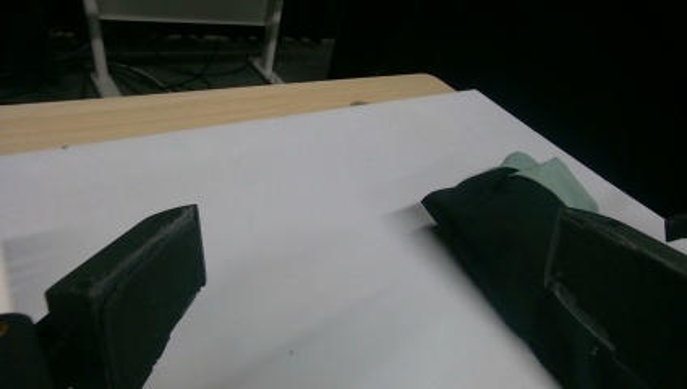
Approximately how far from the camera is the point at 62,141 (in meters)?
0.302

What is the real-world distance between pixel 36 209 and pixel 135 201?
57mm

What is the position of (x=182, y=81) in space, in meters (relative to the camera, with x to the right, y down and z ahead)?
(-0.738, -0.517, 1.599)

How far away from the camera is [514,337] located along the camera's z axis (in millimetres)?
269

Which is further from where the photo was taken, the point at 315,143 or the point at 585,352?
the point at 315,143

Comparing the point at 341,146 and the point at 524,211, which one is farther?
the point at 341,146

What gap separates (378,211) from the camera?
324mm

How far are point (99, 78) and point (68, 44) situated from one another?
0.362 m

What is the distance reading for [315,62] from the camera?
2129 millimetres

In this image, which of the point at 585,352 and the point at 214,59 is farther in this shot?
the point at 214,59

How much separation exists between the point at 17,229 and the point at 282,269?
166mm

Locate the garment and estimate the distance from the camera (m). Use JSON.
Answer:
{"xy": [519, 218], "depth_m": 0.281}

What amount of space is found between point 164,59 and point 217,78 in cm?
27.0

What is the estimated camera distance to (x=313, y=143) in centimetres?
37.1

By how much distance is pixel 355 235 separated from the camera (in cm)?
29.5

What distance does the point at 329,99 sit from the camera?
493mm

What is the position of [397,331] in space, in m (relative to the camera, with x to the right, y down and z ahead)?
(0.037, 0.094, 0.243)

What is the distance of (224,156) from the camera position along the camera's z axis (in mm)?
318
